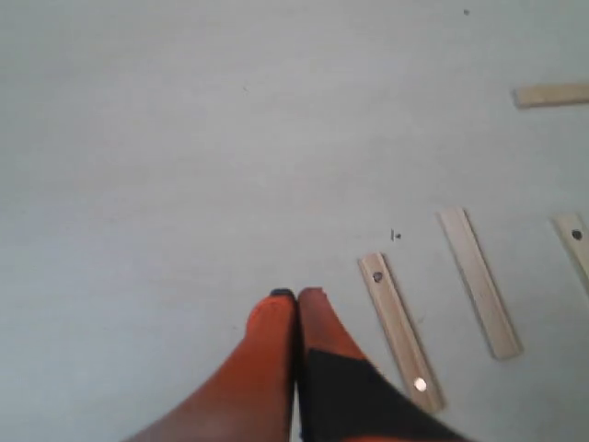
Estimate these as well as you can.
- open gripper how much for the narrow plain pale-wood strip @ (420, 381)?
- About 1.9 cm, judging by the image.
